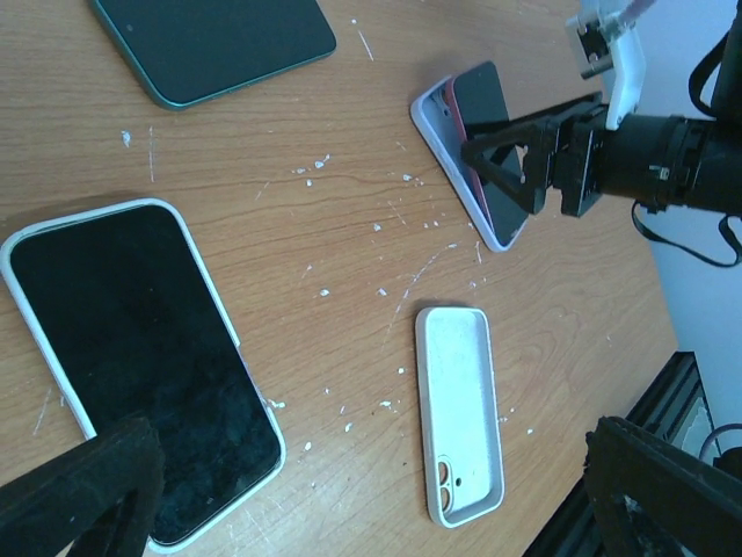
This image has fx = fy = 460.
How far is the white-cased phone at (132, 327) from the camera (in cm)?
20.7
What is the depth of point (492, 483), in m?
0.351
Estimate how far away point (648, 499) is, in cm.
7.3
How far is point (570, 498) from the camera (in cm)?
42.8
